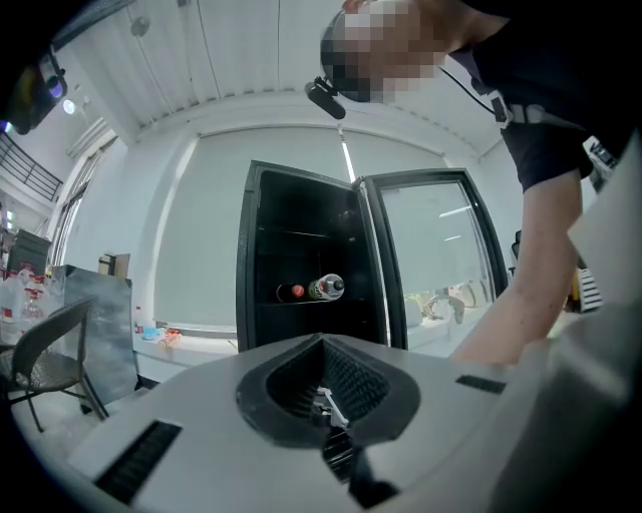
Find the real distance, not the image one, between the spot at column 356, row 196 and the spot at column 391, row 136. Give it in inches. Leave out the unit. -> 90.4
Depth of the spot at column 356, row 196 from the viewer, in inches? Leave out the unit. -> 20.8
depth check: the spot at column 362, row 128 beyond the spot at column 389, row 186? -> Yes.
Estimate depth: the spot at column 280, row 163. Give it in inches. Leave out the unit. -> 56.6
Please report the distance between the lens and the spot at column 189, row 277. Give it in inches. Leave out the unit. -> 41.9
Camera distance of the spot at column 391, row 136, in inches? Leave out the unit. -> 71.4
Now find how far the spot at column 362, row 128 is from the spot at column 327, row 208. Give it in inches. Leave out the unit. -> 83.0
